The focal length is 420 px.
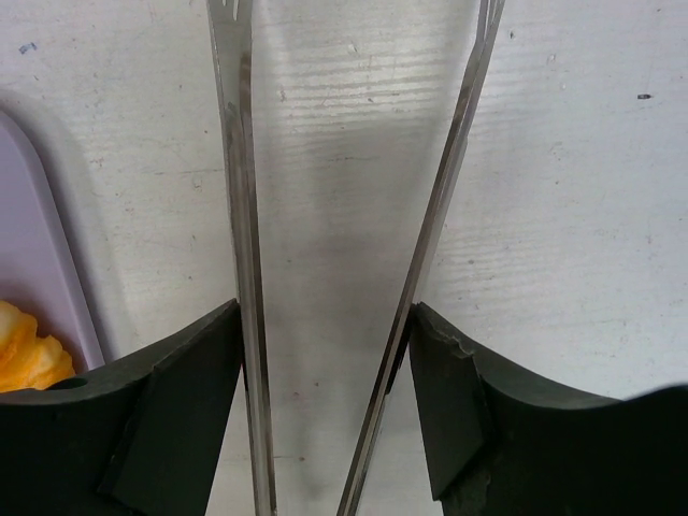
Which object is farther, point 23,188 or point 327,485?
point 327,485

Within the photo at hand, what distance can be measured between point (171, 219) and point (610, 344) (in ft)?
0.611

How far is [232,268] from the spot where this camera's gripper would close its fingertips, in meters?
0.048

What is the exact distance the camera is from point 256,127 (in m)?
0.157

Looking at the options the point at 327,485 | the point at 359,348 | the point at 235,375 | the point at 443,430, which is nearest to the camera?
the point at 443,430

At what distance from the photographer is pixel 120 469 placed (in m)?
0.067

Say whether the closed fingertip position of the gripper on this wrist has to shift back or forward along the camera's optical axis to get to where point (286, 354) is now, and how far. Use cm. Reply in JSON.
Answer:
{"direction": "forward", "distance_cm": 3.3}

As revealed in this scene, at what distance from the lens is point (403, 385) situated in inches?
7.21

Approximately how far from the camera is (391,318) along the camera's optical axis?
175 millimetres

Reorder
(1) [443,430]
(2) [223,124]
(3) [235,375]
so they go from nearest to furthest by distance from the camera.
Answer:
(1) [443,430] → (3) [235,375] → (2) [223,124]

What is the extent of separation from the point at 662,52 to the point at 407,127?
0.291 ft

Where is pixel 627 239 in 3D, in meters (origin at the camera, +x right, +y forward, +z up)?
(0.108, 0.160, 0.010)

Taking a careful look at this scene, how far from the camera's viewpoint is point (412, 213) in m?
0.162

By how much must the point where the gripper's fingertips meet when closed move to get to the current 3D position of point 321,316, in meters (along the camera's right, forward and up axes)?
(-0.003, 0.027, -0.005)

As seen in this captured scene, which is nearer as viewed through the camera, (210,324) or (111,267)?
(210,324)

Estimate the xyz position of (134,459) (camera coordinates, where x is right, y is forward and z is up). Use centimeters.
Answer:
(-3.6, 7.1, -3.3)

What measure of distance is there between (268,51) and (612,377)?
18.9cm

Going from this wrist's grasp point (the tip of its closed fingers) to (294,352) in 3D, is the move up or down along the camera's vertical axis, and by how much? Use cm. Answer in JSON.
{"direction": "down", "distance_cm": 2.1}

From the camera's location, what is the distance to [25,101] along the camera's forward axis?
0.159m

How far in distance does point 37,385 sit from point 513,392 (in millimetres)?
180

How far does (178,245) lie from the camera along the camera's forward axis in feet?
0.564

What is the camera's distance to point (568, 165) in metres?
0.154

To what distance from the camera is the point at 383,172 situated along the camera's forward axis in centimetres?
15.9

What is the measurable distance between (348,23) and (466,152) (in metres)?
0.062

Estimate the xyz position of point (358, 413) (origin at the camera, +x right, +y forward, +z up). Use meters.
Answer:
(0.006, 0.189, -0.067)

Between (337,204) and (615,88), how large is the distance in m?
0.107

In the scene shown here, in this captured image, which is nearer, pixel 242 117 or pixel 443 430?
pixel 443 430
